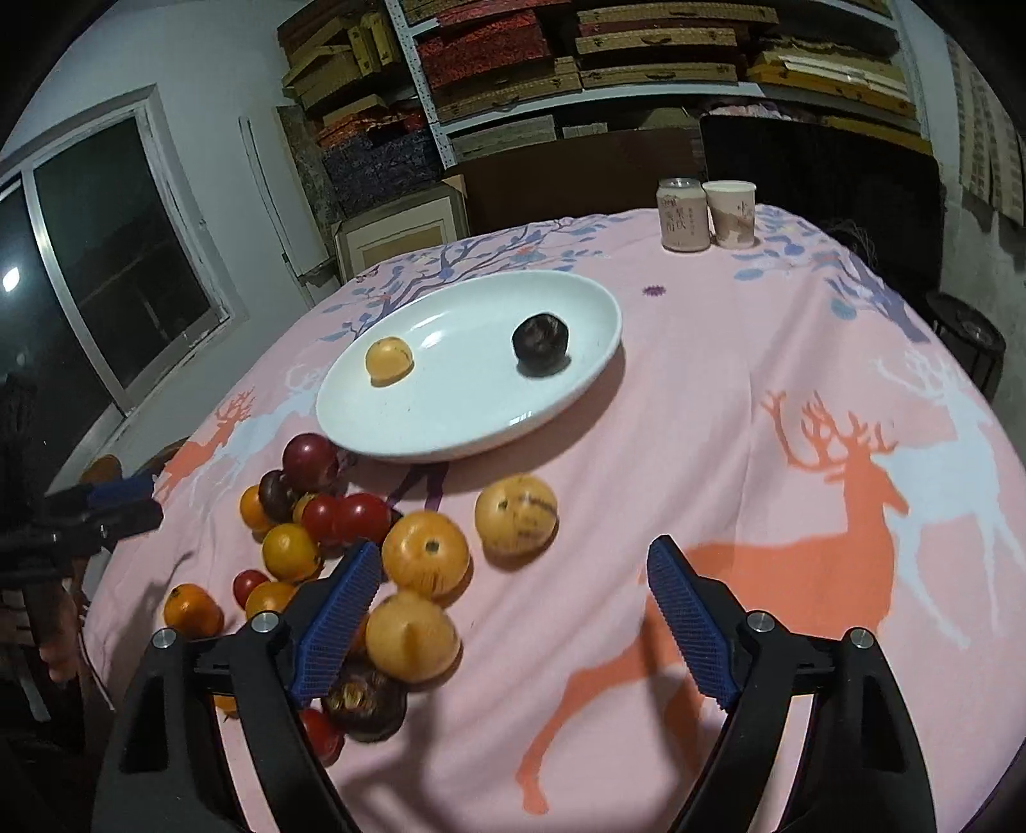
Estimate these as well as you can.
[INFO] estimated width of the dark wrinkled fruit at column 539, row 339: 4.2 cm
[INFO] est. distance the white oval plate at column 465, row 400 to the dark wrinkled fruit at column 539, row 339: 7.1 cm
[INFO] closest to lens, the white oval plate at column 465, row 400 or the paper cup at column 731, row 198: The white oval plate
[INFO] measured depth of the dark wrinkled fruit at column 539, row 339: 28.0 cm
